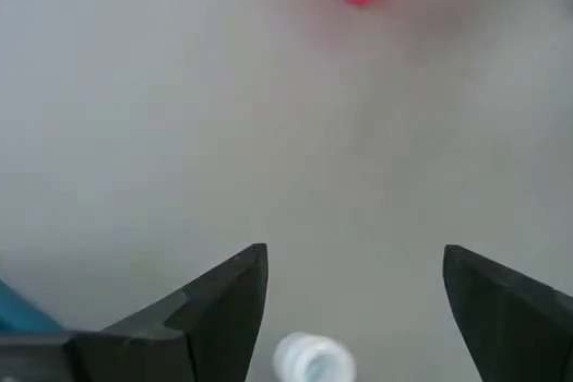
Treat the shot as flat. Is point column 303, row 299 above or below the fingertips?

In the shot, point column 303, row 299 is below the fingertips.

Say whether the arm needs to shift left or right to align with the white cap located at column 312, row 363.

Looks like left.

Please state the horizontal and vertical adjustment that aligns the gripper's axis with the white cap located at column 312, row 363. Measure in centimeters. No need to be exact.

It's 2 cm left and 11 cm down in the gripper's frame.

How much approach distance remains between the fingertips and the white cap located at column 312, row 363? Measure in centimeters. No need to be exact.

Something like 7 cm.

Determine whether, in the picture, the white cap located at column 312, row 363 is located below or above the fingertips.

The white cap located at column 312, row 363 appears below the fingertips in the picture.

